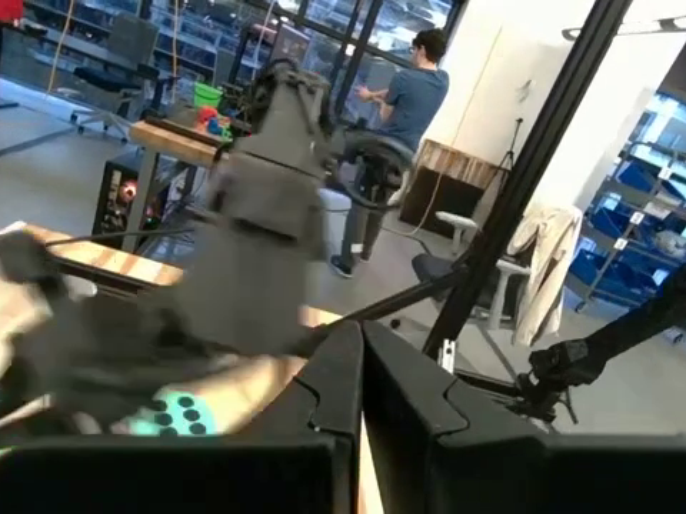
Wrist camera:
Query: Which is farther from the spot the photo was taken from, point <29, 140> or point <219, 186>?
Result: Point <29, 140>
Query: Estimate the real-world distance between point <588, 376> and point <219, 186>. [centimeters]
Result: Approx. 81.7 centimeters
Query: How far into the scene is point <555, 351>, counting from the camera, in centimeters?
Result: Approx. 88.0 centimeters
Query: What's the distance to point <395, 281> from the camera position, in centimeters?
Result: Approx. 362.5 centimeters
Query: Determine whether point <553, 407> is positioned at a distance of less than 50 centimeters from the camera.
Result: No
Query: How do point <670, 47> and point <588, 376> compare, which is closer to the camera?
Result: Point <588, 376>
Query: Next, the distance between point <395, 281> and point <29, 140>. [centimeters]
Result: Approx. 305.1 centimeters
